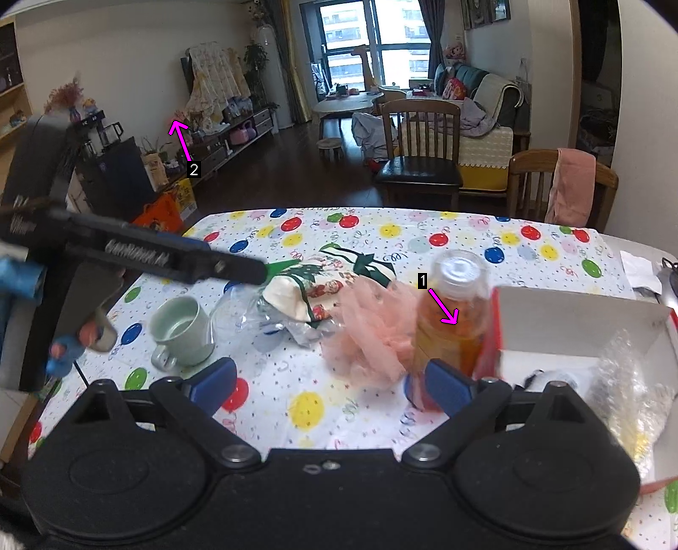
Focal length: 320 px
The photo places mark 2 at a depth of 8.7 ft.
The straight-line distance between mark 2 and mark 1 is 11.3 ft.
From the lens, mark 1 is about 0.8 ft away.
